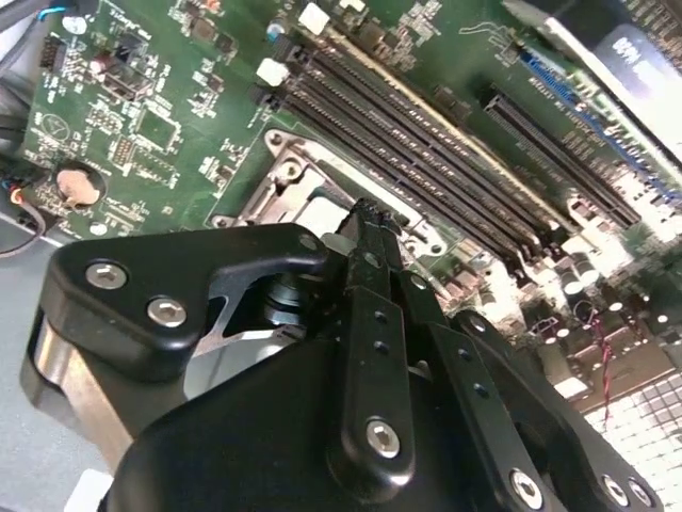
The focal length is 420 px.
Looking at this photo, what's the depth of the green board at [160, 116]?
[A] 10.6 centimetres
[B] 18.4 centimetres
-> B
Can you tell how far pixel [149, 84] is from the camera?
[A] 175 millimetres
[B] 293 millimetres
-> A
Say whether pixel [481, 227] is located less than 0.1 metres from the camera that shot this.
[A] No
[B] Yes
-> A
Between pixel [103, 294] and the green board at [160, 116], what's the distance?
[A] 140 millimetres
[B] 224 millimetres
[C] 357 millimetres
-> A
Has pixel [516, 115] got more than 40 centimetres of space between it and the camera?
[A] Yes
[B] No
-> B
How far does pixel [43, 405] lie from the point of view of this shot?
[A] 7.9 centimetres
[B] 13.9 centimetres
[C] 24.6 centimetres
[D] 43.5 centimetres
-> A
